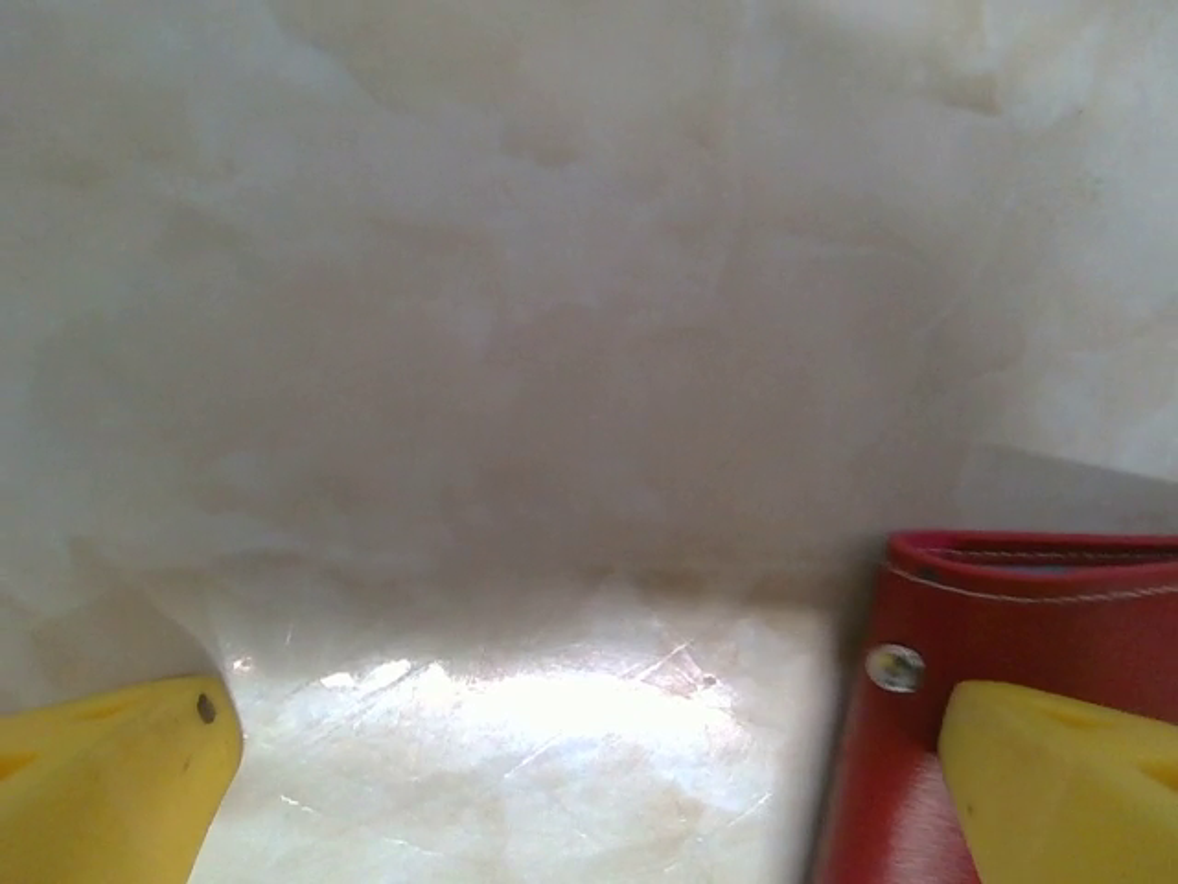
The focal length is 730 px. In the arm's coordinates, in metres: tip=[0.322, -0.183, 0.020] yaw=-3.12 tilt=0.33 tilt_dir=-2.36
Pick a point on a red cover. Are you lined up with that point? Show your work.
Red cover: pixel (1061, 616)
Going straight down, the gripper lands at: (568, 679)
Gap right in the image ~ 0.058 m
Gap up in the image ~ 0.014 m
Image right, in the arm's axes = (cos(yaw), sin(yaw)) = (cos(-3.12), sin(-3.12)) = (-1.000, -0.022)
Image up, in the arm's axes = (-sin(yaw), cos(yaw)) = (0.022, -1.000)
Move = gap right * image right + gap up * image up = 0.058 * (-1.000, -0.022) + 0.014 * (0.022, -1.000) = (-0.058, -0.015) m
Goal = tip + move = (0.322, -0.183) + (-0.058, -0.015) = (0.264, -0.198) m
Length of the move = sqrt((-0.058)**2 + (-0.015)**2) = 0.060 m
Lined up (within 0.02 m)? 0.060 >= 0.02, so no
